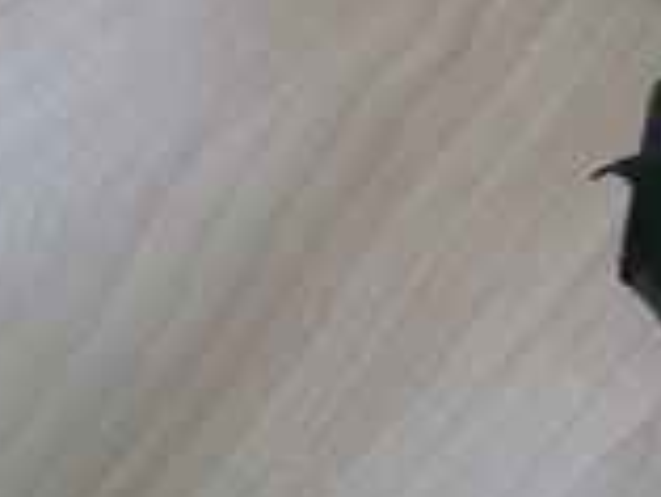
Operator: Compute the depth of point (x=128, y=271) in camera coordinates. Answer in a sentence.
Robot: I'd estimate 23.8 cm.
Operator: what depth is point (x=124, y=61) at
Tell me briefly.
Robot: Around 26.3 cm.
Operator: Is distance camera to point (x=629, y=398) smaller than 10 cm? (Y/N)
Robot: N
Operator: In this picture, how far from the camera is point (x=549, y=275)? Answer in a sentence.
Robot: The depth is 27.3 cm.
